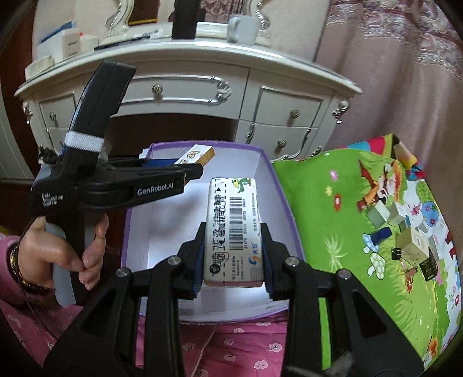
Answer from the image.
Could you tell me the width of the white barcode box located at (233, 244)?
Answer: Roughly 3.2 cm.
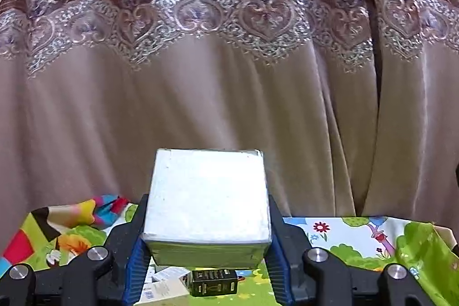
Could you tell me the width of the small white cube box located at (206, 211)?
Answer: Roughly 4.3 cm.
